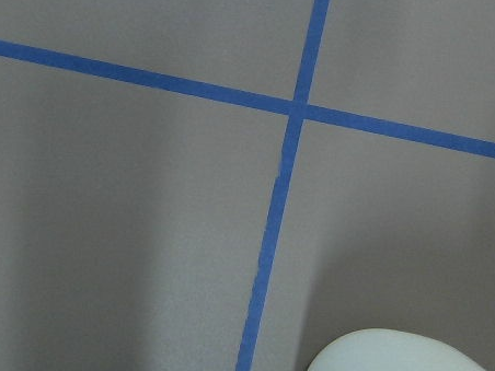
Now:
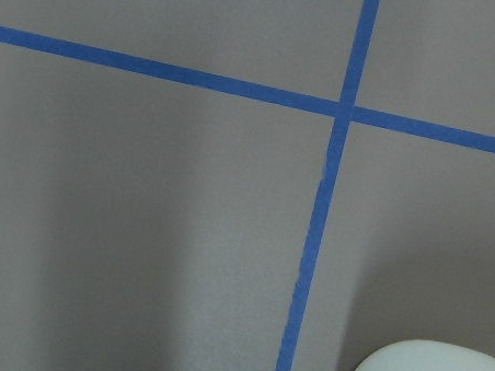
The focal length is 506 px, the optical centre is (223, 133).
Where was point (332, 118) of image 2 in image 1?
[286, 117]
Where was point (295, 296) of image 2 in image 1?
[254, 290]
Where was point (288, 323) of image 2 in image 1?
[248, 317]
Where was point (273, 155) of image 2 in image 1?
[230, 154]
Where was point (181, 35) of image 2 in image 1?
[138, 38]
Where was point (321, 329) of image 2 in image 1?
[280, 322]
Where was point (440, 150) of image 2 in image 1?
[390, 145]
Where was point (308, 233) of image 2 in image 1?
[266, 229]
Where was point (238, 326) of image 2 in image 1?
[199, 322]
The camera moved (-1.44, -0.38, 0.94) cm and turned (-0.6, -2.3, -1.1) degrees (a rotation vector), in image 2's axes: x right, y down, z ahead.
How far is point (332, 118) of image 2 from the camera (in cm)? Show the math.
Match in image 1: (286, 117)
Lens distortion: small
Without the rotation = (286, 117) rotated by (0.6, 2.3, 1.1) degrees = (307, 113)
Parallax in x = 307 - 332 = -25 px
Pixels from centre = 307 - 223 = 84 px
Depth = (focal length · move right - pixels from centre · move ahead) / parallax = (506 · (-1.44) - 84 · 0.94) / (-25) = (-728.64 - 78.96) / (-25) = -807.6 / (-25) = 32.3 cm
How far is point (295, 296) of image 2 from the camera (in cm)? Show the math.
Match in image 1: (254, 290)
Lens distortion: small
Without the rotation = (254, 290) rotated by (0.6, 2.3, 1.1) degrees = (271, 285)
Parallax in x = 271 - 295 = -24 px
Pixels from centre = 271 - 223 = 48 px
Depth = (focal length · move right - pixels from centre · move ahead) / parallax = (506 · (-1.44) - 48 · 0.94) / (-24) = (-728.64 - 45.12) / (-24) = -773.76 / (-24) = 32.2 cm
